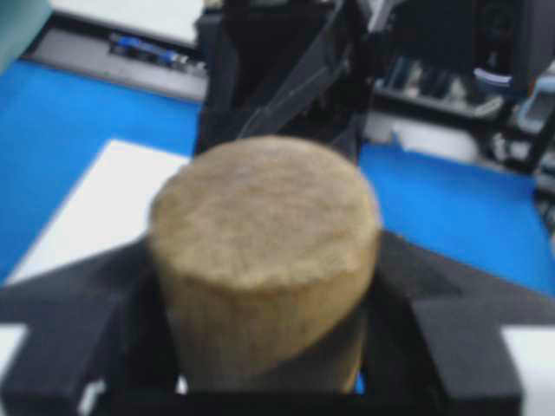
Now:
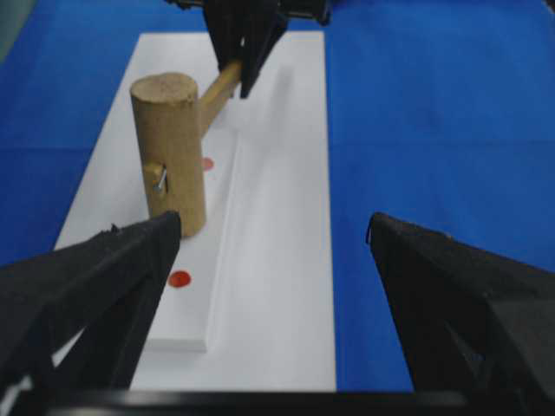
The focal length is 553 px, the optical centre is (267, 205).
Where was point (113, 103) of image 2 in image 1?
[56, 215]
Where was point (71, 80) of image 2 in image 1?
[16, 173]
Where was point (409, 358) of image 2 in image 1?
on the gripper
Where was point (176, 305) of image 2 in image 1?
out of view
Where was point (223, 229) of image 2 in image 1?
out of view
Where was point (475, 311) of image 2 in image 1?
on the gripper
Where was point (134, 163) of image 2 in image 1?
hidden
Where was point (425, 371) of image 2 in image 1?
on the gripper
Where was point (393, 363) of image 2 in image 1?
out of view
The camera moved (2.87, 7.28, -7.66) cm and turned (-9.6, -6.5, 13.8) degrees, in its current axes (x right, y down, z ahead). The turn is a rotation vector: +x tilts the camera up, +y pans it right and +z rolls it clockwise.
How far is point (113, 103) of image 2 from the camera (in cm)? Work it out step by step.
Same point in image 1: (56, 215)
Lens distortion: small
Corrected for the turn = (56, 215) rotated by (9.6, 6.5, -13.8) degrees = (121, 165)
Disparity in y = 165 - 103 = 62 px
Pixels from centre = 165 - 205 = -40 px
Depth = (focal length · move down - pixels from centre · move ahead) / disparity = (553 · 7.28 - (-40) · (-7.66)) / 62 = (4025.84 - 306.4) / 62 = 3719.44 / 62 = 60.0 cm
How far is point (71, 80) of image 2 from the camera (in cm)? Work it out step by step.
Same point in image 1: (16, 173)
Lens distortion: small
Corrected for the turn = (16, 173) rotated by (9.6, 6.5, -13.8) degrees = (74, 135)
Disparity in y = 135 - 80 = 55 px
Pixels from centre = 135 - 205 = -70 px
Depth = (focal length · move down - pixels from centre · move ahead) / disparity = (553 · 7.28 - (-70) · (-7.66)) / 55 = (4025.84 - 536.2) / 55 = 3489.64 / 55 = 63.4 cm
